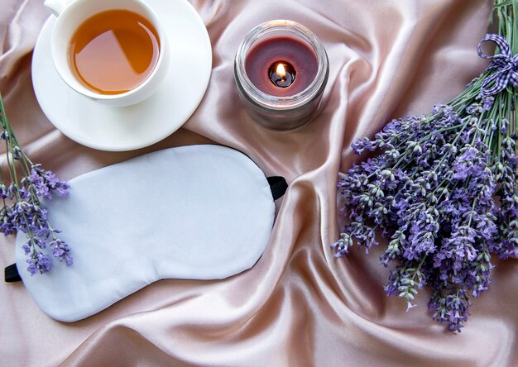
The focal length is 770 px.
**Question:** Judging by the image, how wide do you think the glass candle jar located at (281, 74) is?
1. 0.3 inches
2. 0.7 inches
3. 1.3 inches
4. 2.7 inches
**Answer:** 4. 2.7 inches

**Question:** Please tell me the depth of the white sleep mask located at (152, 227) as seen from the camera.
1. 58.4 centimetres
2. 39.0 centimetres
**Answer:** 1. 58.4 centimetres

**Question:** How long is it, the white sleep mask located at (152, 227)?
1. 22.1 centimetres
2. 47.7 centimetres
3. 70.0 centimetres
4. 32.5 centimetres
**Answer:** 1. 22.1 centimetres

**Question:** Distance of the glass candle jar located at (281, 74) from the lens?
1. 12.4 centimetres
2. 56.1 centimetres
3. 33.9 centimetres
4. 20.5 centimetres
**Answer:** 2. 56.1 centimetres

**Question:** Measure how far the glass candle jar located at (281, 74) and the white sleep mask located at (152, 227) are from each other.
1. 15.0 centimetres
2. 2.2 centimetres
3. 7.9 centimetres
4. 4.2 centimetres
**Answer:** 1. 15.0 centimetres

